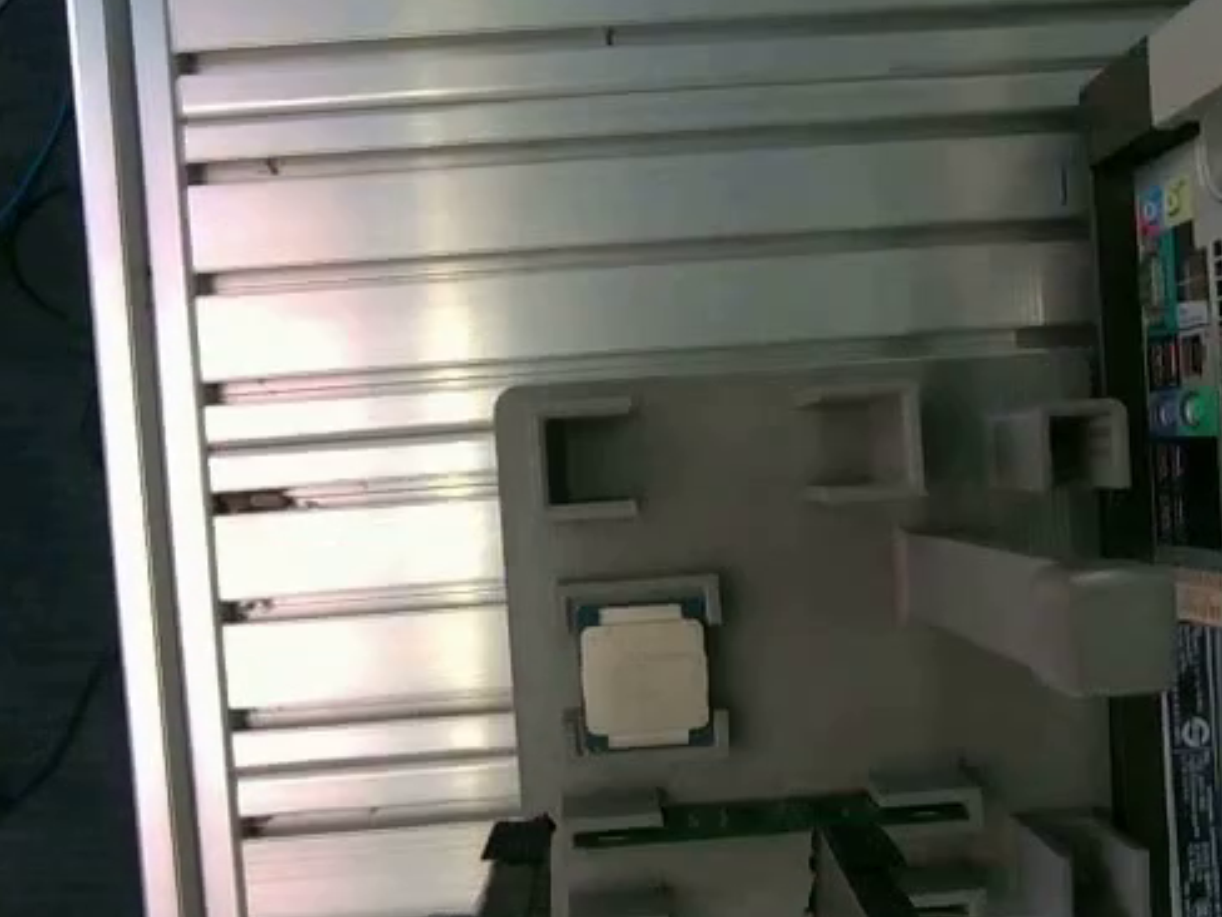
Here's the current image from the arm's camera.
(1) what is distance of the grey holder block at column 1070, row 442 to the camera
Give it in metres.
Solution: Roughly 0.342 m.
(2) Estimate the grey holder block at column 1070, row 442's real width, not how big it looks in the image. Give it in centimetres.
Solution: Roughly 4.4 cm.
